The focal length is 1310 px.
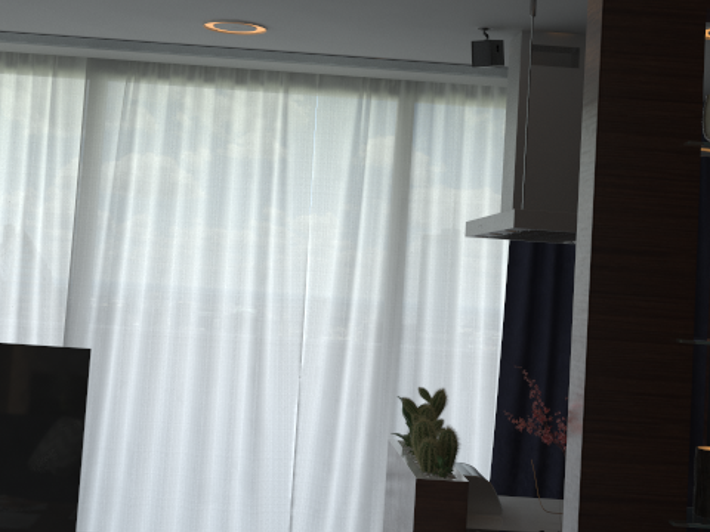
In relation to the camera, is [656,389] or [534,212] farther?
[534,212]

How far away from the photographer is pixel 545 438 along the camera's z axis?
238cm

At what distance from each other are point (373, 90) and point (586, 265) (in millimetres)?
4106

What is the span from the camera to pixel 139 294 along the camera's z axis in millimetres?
6139

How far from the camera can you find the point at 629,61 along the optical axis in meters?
2.18

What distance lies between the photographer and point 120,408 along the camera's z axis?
610 centimetres

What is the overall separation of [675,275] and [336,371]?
3.99 m

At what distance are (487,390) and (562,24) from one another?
215cm

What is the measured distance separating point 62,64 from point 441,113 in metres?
1.82

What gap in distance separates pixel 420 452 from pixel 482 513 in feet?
1.95

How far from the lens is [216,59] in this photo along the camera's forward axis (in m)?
5.85

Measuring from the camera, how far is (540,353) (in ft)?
20.2

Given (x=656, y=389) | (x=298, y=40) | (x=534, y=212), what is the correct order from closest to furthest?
(x=656, y=389) < (x=534, y=212) < (x=298, y=40)

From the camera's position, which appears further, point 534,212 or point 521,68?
point 521,68

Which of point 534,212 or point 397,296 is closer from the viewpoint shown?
point 534,212

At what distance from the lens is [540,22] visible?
459cm

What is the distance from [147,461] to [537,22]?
2824 mm

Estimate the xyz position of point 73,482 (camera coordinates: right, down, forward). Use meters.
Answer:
(-1.02, 0.78, 4.77)

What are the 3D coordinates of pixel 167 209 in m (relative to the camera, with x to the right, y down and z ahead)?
(-0.87, -0.27, 6.07)

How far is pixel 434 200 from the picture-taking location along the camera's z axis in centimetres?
623

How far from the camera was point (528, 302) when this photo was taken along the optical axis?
613 centimetres

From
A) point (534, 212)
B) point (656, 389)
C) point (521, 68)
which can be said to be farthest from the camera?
point (521, 68)

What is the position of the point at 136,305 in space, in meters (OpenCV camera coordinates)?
(-1.02, 0.18, 6.13)
